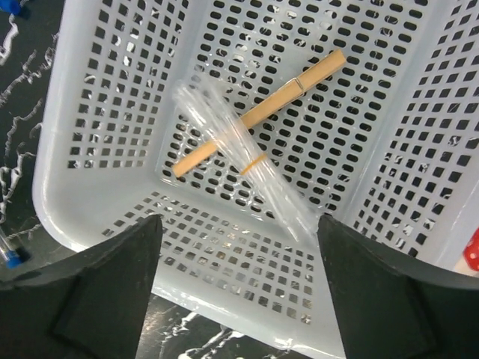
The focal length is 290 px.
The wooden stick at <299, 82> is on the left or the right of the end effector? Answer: right
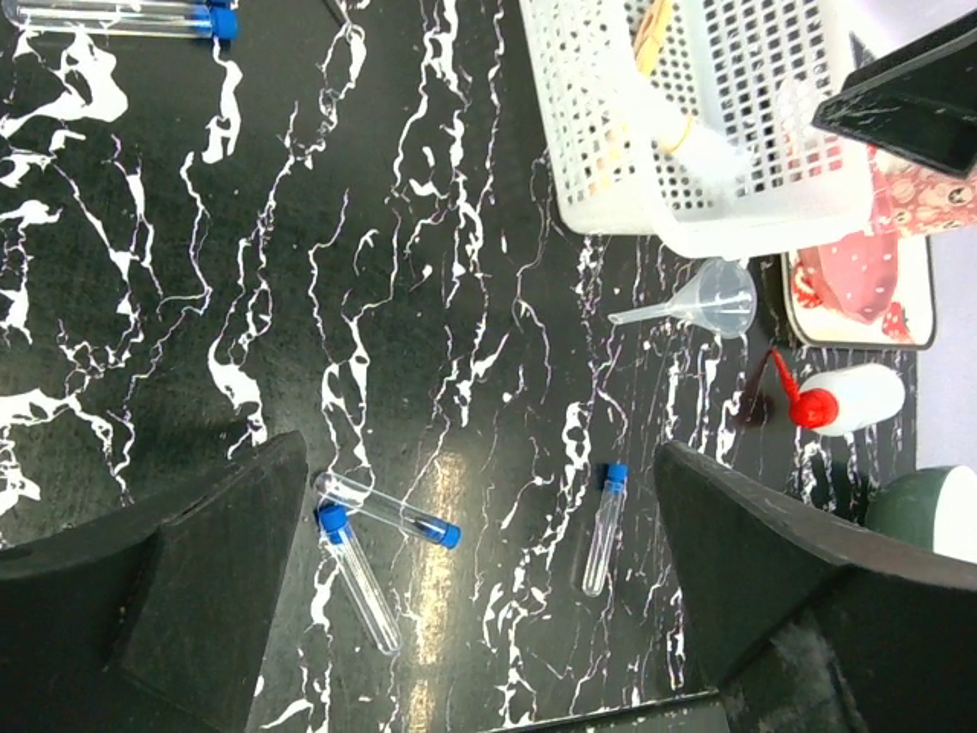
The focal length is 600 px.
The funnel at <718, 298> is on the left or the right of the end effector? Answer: right
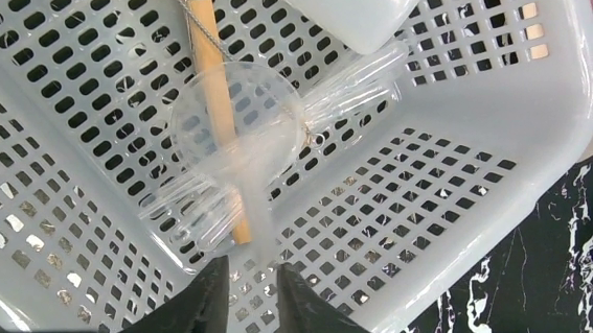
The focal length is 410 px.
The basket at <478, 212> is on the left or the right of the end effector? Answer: right
